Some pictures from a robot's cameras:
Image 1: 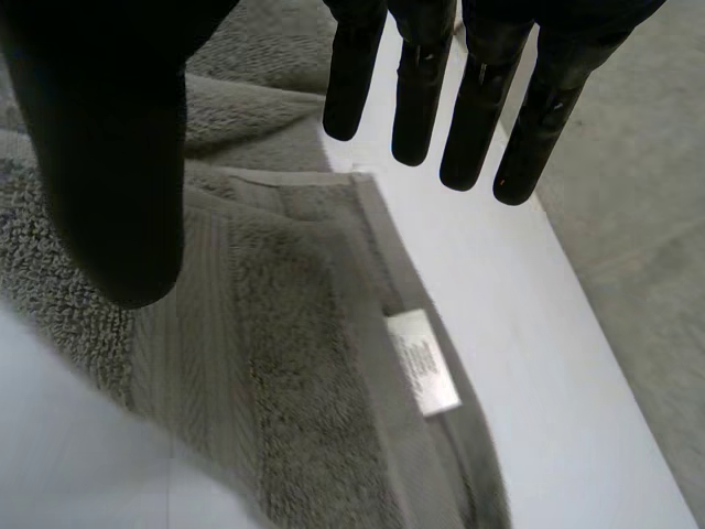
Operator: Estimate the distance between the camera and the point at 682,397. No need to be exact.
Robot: 48 cm
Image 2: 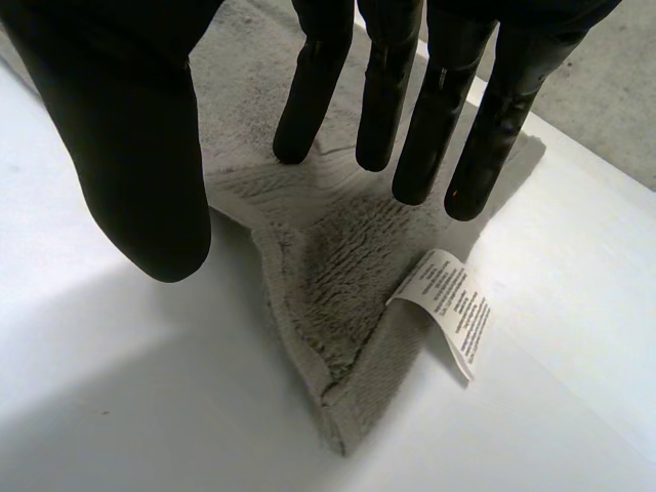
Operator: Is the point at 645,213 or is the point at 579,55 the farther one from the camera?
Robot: the point at 579,55
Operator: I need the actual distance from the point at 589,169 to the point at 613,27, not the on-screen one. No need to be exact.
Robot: 20 cm
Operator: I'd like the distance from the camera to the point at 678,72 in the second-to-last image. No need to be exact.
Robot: 56 cm
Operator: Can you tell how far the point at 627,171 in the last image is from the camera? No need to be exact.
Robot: 57 cm
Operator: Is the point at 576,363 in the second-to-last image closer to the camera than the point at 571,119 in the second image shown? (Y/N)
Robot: Y
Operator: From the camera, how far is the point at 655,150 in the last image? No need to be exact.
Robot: 54 cm
